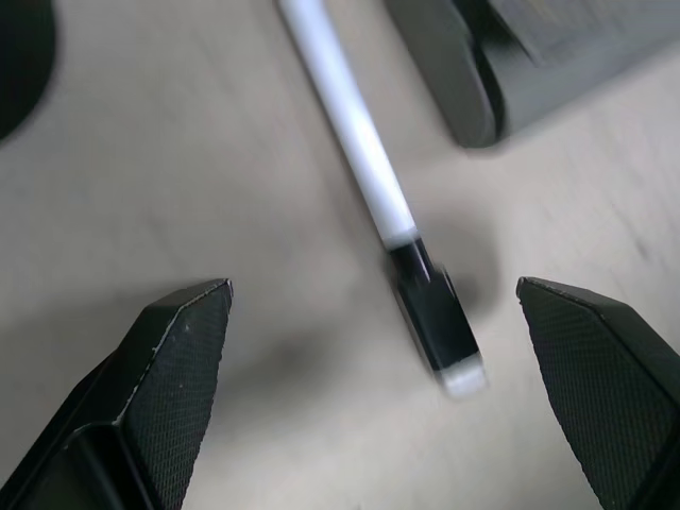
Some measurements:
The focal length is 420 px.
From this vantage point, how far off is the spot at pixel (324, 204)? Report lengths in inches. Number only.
4.1
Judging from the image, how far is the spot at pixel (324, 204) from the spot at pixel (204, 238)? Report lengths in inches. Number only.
1.2
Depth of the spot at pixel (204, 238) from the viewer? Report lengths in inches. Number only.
3.9
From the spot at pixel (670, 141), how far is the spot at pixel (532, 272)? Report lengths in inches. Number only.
2.4
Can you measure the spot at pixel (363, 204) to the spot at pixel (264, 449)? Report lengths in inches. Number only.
2.6
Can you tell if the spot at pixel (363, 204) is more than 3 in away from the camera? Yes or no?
yes
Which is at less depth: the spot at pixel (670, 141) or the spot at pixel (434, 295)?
spot at pixel (434, 295)
